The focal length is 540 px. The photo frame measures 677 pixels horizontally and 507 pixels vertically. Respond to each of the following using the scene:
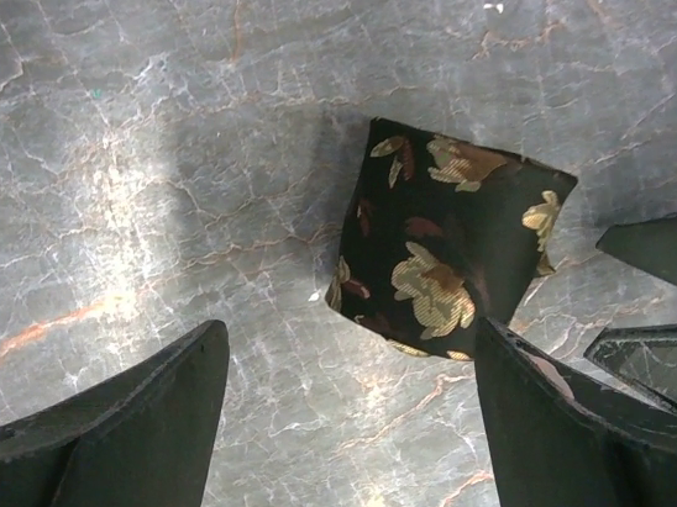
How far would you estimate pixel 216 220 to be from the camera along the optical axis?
227mm

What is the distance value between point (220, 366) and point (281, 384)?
11.4 centimetres

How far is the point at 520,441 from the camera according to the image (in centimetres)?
10.4

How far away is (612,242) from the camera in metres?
0.257

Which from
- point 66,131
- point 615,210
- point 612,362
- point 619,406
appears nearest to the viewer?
point 619,406

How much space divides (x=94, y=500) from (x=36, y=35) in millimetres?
186

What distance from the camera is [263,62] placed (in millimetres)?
217

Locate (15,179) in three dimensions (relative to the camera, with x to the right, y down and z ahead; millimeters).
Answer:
(-123, -28, 207)

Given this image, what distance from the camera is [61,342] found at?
22.3 cm

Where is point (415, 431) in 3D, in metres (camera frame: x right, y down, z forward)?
(0.040, 0.091, 0.271)

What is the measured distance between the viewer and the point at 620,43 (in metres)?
0.250

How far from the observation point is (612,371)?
0.185 metres

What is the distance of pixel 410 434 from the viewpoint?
271 millimetres

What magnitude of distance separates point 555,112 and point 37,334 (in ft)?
0.817

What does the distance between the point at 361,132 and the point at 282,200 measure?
1.78 inches

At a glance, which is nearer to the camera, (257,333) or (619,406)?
(619,406)

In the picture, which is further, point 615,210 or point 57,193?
point 615,210

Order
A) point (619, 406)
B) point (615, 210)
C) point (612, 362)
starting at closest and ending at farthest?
point (619, 406) < point (612, 362) < point (615, 210)

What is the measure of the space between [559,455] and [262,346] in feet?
0.570

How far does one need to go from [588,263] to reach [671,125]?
0.081 m

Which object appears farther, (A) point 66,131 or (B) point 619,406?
(A) point 66,131

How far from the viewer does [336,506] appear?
27.1 cm

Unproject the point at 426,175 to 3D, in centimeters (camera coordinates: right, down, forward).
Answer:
(2.9, -2.5, 17.4)
